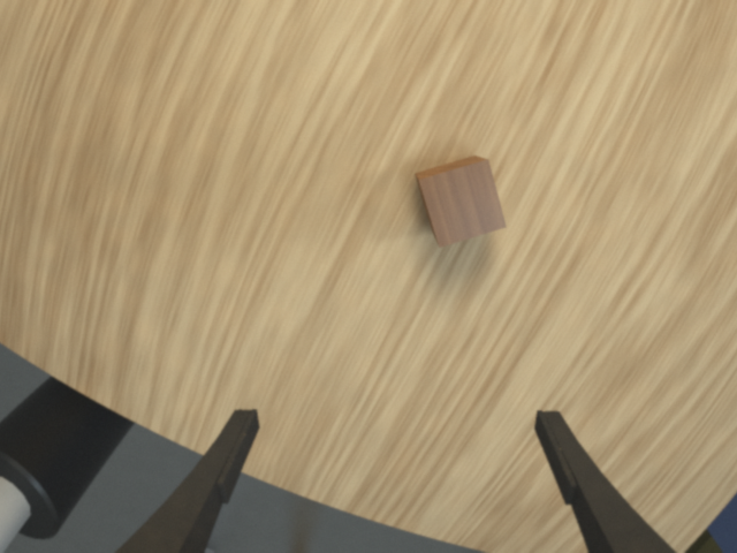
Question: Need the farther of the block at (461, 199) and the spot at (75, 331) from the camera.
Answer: That would be the spot at (75, 331).

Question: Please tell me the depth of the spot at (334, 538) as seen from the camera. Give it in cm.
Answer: About 130.4 centimeters.

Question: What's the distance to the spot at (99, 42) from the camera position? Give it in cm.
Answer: 19.8 centimeters, roughly.

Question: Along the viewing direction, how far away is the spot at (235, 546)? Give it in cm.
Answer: It's roughly 133.4 centimeters from the lens.

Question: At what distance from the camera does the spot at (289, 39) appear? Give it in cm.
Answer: About 19.8 centimeters.

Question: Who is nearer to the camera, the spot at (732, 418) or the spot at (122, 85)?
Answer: The spot at (122, 85), by the look of it.

